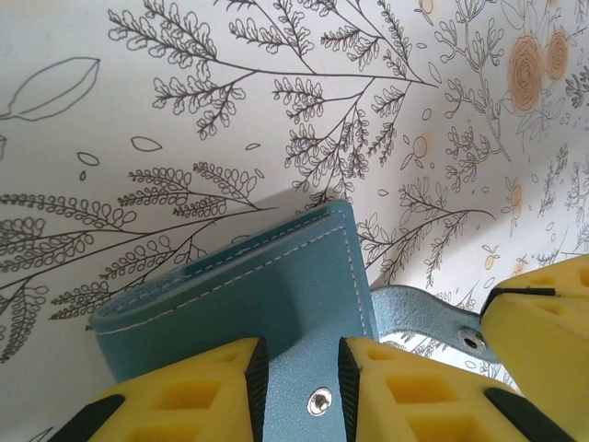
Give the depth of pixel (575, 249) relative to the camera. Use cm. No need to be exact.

~27 centimeters

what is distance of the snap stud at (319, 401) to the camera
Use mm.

~110 millimeters

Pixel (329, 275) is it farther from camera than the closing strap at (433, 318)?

no

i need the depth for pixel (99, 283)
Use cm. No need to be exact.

~9 centimeters

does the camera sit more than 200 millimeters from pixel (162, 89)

no

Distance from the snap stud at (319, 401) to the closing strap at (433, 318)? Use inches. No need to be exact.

~2 inches

